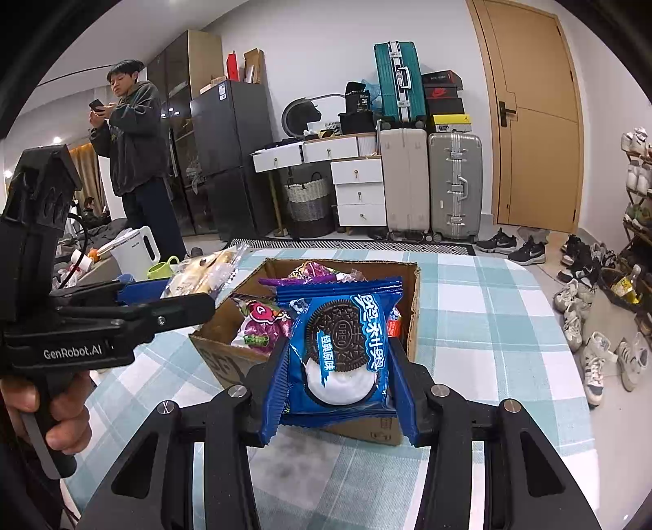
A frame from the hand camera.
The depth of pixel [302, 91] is 168 cm.
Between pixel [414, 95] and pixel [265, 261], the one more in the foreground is pixel [265, 261].
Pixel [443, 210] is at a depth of 147 cm.
